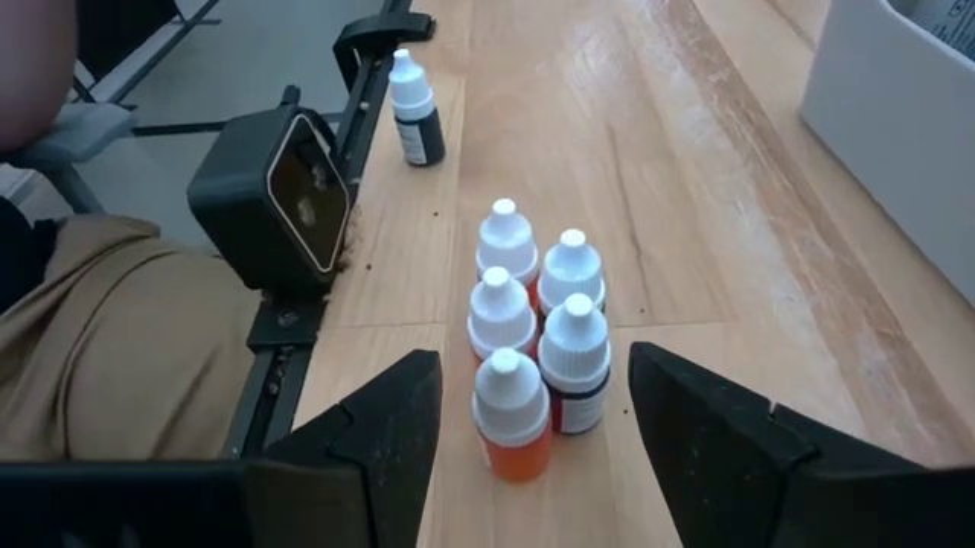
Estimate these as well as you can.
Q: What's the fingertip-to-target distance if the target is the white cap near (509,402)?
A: Approximately 0.011 meters.
